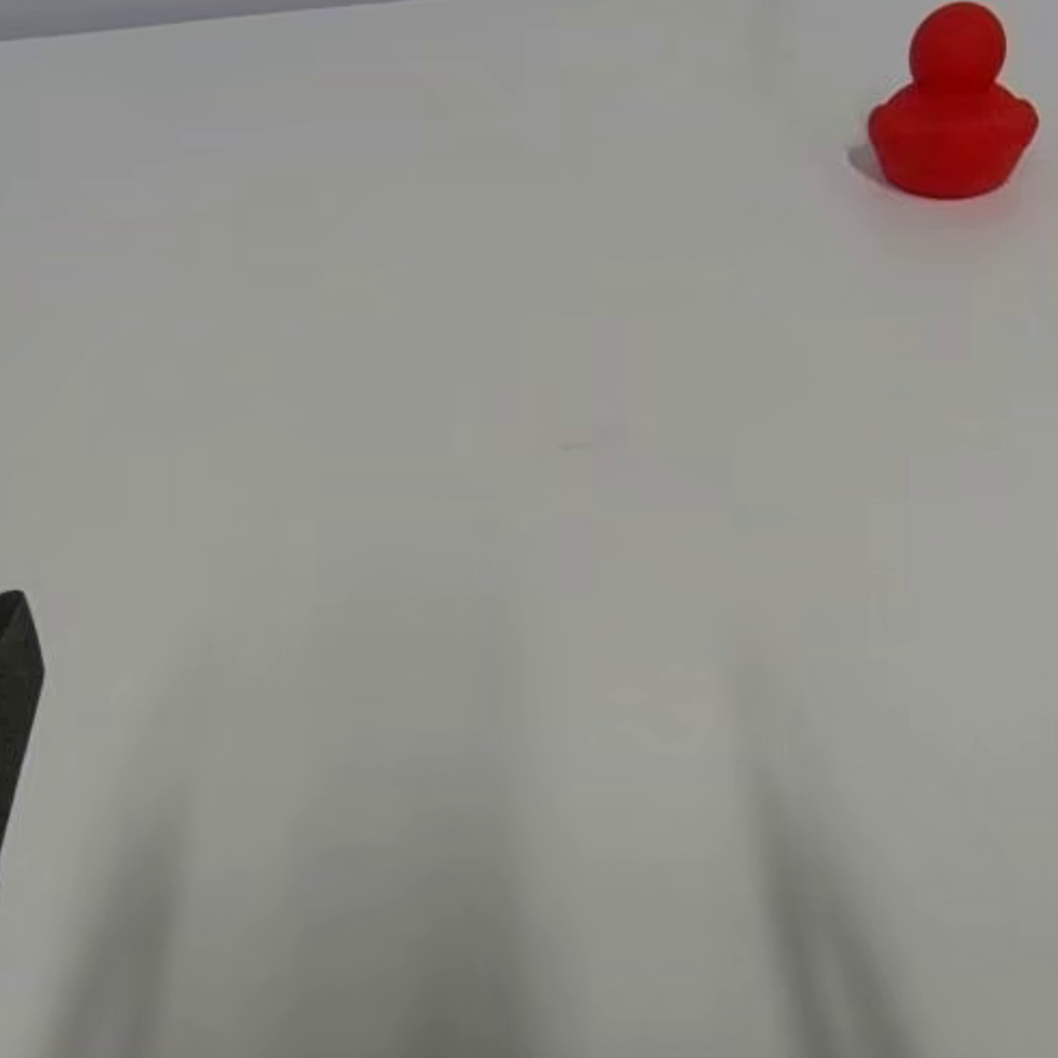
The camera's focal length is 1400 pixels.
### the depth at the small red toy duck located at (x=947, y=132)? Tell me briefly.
Roughly 37.8 centimeters.

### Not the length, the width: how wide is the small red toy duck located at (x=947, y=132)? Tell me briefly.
I'd put it at 3.6 centimeters.

